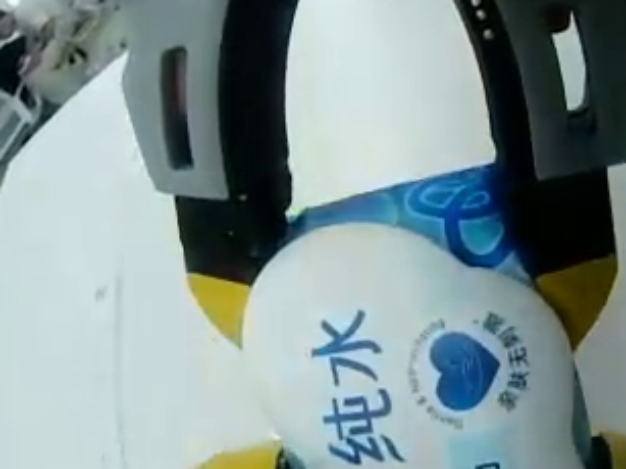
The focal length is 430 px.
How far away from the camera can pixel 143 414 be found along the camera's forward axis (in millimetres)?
335

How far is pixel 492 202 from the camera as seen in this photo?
0.09 metres

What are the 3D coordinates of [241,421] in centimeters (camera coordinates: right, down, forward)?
(-5.7, 12.9, 28.5)

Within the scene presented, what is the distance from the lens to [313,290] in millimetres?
100

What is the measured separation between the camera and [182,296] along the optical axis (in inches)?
14.08

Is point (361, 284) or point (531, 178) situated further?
point (361, 284)

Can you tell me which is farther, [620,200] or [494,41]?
[620,200]

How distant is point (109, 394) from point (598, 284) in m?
0.42

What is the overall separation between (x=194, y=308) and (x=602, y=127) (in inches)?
12.96

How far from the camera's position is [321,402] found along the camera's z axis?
92mm

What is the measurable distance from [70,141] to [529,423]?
2.509ft

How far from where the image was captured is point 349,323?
9.5 cm

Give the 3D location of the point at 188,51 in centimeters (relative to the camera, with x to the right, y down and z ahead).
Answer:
(-2.6, -3.4, 7.6)

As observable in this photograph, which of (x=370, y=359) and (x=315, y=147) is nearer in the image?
(x=370, y=359)

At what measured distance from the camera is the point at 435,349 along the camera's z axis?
3.39 inches

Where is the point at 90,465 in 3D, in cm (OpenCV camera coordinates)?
(-24.4, 22.0, 35.2)

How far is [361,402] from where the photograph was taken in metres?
0.09

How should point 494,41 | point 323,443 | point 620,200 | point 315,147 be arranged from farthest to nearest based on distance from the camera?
1. point 315,147
2. point 620,200
3. point 323,443
4. point 494,41

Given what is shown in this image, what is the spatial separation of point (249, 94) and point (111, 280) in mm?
401

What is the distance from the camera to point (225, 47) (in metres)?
0.07

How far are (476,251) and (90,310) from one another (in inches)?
17.62

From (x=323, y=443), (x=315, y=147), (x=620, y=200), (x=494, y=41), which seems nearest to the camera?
(x=494, y=41)

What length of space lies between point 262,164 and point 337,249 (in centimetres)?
2.6
